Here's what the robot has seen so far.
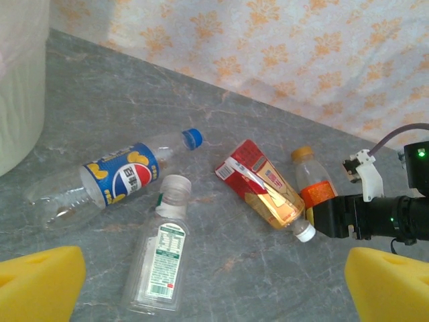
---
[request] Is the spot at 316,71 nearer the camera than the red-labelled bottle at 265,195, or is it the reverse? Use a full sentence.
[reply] Between the red-labelled bottle at 265,195 and the spot at 316,71, the nearer to the camera turns out to be the red-labelled bottle at 265,195.
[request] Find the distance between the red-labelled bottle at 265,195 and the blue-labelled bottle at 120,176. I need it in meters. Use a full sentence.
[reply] The vector from the red-labelled bottle at 265,195 to the blue-labelled bottle at 120,176 has a length of 0.205 m.
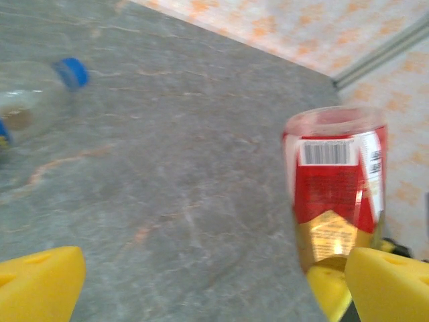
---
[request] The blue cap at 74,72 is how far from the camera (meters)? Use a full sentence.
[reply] The blue cap at 74,72 appears at a camera distance of 0.253 m.
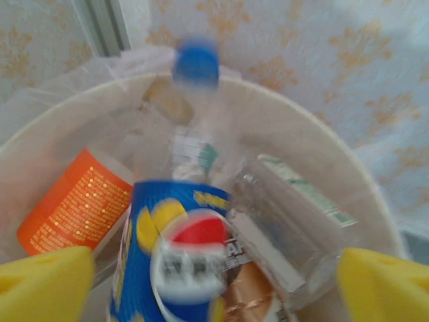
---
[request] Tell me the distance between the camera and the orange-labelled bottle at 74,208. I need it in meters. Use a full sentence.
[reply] The photo places the orange-labelled bottle at 74,208 at a depth of 0.178 m.
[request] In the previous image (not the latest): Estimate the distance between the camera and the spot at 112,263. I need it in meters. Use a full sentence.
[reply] From the lens, the spot at 112,263 is about 0.251 m away.
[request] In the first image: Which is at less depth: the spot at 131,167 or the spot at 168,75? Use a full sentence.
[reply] When the spot at 131,167 and the spot at 168,75 are compared by distance to the camera, the closer is the spot at 131,167.
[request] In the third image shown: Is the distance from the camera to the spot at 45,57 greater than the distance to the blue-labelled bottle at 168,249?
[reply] yes
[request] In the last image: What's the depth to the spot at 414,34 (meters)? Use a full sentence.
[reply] Along the camera's viewing axis, the spot at 414,34 is 0.232 m out.
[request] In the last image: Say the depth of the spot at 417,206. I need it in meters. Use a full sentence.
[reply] The distance from the camera to the spot at 417,206 is 0.424 m.
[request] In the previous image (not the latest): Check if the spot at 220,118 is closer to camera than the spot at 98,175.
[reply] no
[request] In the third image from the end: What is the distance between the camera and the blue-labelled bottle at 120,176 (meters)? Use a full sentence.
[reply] The photo places the blue-labelled bottle at 120,176 at a depth of 0.300 m.
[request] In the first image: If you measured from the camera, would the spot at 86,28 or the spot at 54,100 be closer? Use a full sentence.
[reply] Looking at the spot at 86,28 and the spot at 54,100, the camera sits closer to the spot at 54,100.
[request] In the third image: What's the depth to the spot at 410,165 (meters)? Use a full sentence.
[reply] The spot at 410,165 sits 0.359 m from the camera.
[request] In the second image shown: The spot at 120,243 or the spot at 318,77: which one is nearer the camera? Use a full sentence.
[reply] In the depth comparison of the spot at 120,243 and the spot at 318,77, the closer one is the spot at 120,243.
